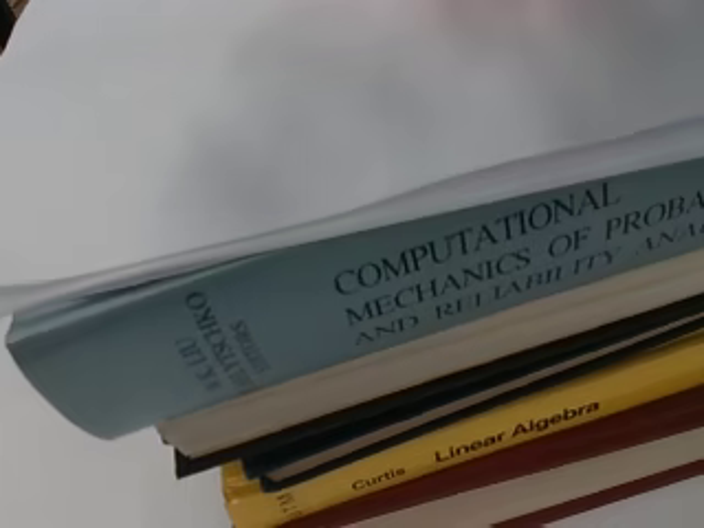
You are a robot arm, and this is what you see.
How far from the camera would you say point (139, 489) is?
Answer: 280 mm
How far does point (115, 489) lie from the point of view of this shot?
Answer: 283 mm
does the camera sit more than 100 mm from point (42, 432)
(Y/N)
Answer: Y
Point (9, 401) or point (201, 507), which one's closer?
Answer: point (201, 507)
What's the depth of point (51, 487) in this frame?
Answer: 288 mm
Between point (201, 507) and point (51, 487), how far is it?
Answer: 70 mm
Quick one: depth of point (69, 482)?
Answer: 288 mm
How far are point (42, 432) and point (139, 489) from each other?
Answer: 62 mm
